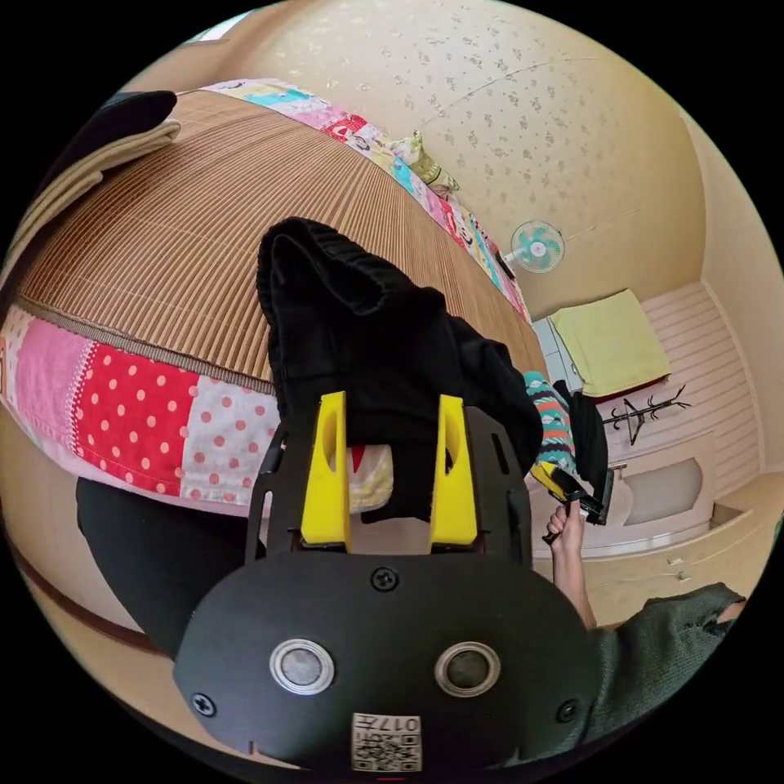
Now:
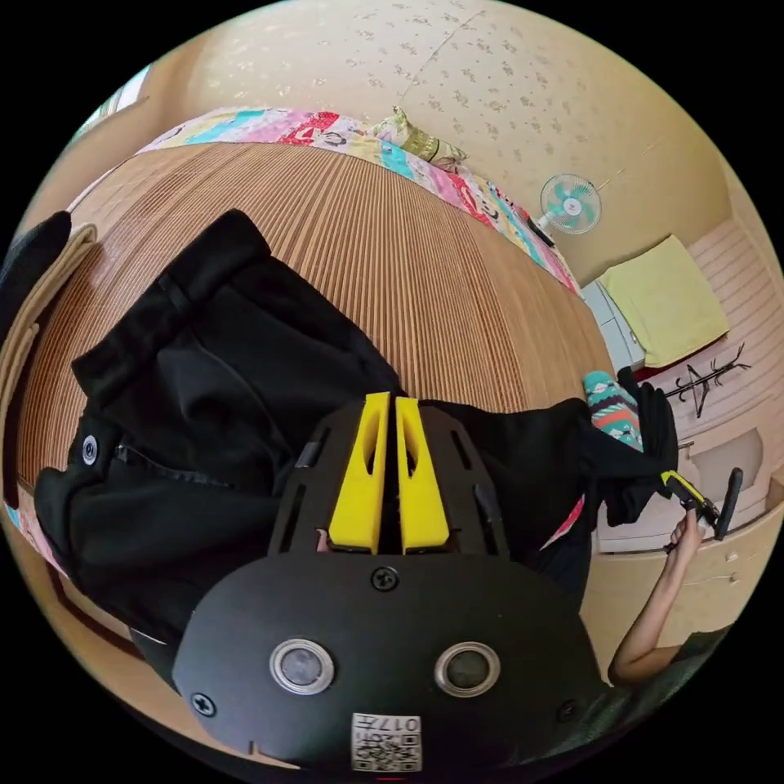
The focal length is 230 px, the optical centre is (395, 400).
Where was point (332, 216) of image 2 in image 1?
[358, 207]
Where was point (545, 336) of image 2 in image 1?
[493, 337]
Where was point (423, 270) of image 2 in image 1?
[413, 263]
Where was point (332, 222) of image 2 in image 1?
[358, 211]
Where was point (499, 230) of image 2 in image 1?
[470, 253]
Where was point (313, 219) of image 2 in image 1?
[345, 204]
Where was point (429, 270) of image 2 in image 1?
[417, 265]
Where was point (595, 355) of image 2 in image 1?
[535, 368]
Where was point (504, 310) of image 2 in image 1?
[465, 309]
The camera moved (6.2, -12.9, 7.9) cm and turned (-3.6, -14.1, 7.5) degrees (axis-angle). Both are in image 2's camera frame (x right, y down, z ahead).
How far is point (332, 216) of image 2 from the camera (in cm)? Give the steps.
Match in image 1: (358, 207)
Lens distortion: too large to triangulate
Depth by eye ≈ 29.8 cm
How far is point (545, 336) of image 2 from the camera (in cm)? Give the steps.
Match in image 1: (493, 337)
Lens distortion: too large to triangulate
Depth by eye ≈ 50.1 cm
